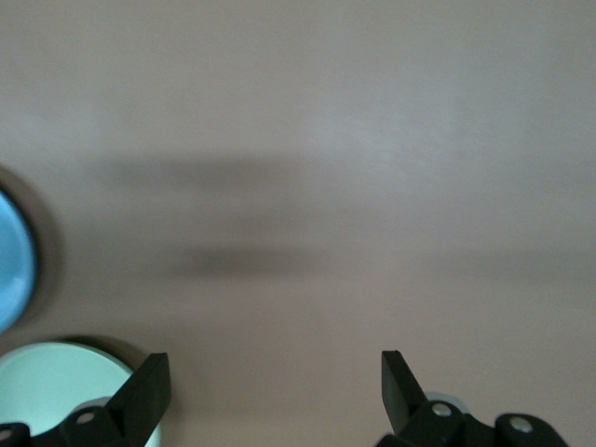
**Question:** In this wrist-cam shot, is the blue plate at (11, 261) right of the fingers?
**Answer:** no

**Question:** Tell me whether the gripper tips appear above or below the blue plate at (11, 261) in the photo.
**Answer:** below

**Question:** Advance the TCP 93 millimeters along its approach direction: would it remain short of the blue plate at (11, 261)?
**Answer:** yes

